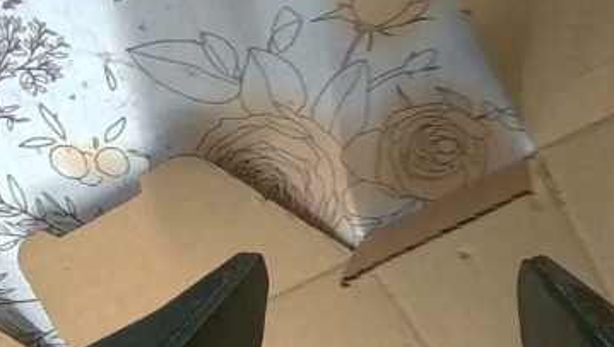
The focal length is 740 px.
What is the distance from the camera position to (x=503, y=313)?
19.5 cm

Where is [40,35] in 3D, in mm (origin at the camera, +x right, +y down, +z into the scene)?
(-59, -31, 172)

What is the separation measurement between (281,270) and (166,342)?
0.316 feet

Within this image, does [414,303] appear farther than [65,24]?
Yes

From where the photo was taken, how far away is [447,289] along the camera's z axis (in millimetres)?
193

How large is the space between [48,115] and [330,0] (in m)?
0.073

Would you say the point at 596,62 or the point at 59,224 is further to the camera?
the point at 59,224

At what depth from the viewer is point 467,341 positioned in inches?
7.87

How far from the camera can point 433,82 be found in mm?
167

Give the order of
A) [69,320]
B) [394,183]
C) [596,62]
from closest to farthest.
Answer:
[596,62], [394,183], [69,320]

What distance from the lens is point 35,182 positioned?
0.626ft

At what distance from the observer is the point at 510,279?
189mm

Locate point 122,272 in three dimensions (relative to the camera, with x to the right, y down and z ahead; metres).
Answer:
(-0.046, 0.025, 0.192)

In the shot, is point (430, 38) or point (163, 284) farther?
point (163, 284)

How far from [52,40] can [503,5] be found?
0.100m

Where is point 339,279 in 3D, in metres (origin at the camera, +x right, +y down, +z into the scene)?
(0.009, 0.028, 0.195)

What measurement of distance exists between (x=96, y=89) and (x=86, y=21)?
16 mm

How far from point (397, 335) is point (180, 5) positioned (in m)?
0.103

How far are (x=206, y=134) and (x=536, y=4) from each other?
3.19 inches

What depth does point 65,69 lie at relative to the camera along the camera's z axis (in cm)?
17.6

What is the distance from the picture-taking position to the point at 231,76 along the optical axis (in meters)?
0.172

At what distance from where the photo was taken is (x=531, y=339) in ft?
0.444

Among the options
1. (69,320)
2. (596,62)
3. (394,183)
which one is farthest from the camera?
(69,320)
